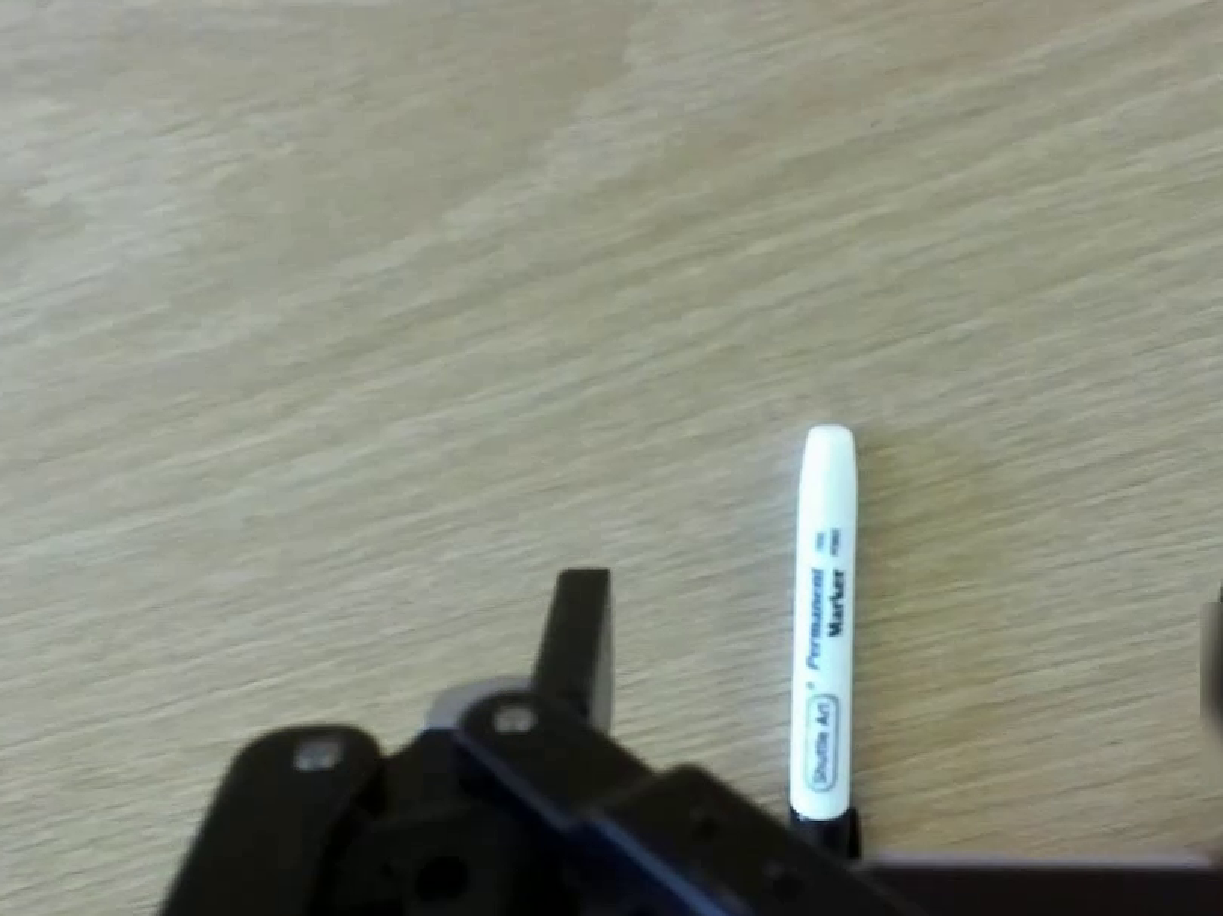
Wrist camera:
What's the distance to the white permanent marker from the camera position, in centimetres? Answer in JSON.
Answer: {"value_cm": 24.5}
